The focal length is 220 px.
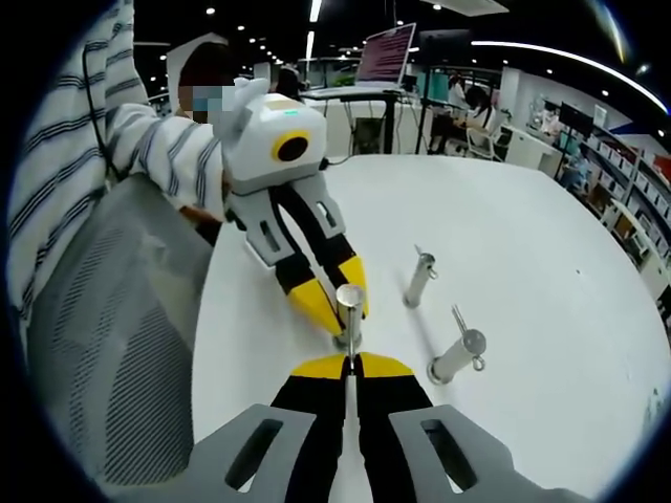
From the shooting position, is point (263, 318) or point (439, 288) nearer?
point (263, 318)

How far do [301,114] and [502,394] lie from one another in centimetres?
27.8

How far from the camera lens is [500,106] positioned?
11.372ft

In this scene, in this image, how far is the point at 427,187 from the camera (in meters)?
0.405

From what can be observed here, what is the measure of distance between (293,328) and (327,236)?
94 mm

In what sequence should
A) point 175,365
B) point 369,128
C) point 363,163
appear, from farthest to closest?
point 369,128 → point 363,163 → point 175,365

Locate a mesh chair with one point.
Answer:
(115, 347)

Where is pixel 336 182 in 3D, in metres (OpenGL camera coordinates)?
(-0.019, 0.141, -0.409)

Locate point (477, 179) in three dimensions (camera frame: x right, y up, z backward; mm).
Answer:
(326, 191, -460)

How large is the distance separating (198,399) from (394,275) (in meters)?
0.241

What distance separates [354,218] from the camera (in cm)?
32.2

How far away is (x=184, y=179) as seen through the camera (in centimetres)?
19.1

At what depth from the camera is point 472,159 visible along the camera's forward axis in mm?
579

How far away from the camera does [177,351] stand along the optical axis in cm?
17.4

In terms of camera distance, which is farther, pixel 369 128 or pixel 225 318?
pixel 369 128

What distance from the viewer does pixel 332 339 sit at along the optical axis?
7.52 inches

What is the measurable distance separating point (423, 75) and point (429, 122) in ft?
1.596

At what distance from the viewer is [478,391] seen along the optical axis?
0.145 m
